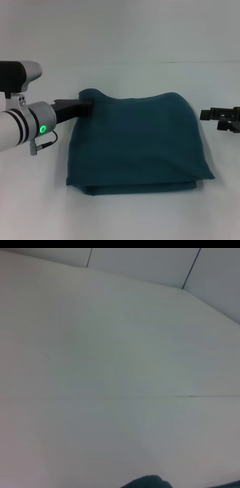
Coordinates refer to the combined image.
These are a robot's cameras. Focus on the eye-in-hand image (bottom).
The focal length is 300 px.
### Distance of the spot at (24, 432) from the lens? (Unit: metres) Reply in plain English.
It's about 0.262 m away.

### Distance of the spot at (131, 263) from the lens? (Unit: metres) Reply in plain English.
It's about 0.929 m away.

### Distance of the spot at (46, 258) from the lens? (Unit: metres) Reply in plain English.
It's about 0.799 m away.

